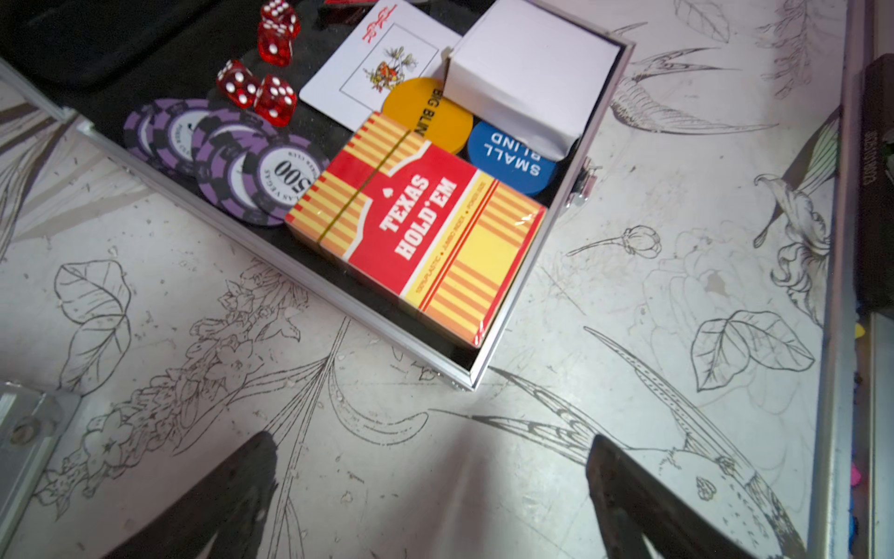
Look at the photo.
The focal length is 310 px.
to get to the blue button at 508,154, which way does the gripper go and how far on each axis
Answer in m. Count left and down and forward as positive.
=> [-0.038, -0.067, +0.104]
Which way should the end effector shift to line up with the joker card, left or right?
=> left
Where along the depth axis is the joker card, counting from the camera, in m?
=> 0.176
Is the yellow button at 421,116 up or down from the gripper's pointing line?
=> up
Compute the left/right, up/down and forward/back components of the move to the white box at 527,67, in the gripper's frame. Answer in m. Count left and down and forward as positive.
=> [-0.047, -0.104, +0.119]
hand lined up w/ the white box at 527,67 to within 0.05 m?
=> no
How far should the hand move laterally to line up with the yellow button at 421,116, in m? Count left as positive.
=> +0.007
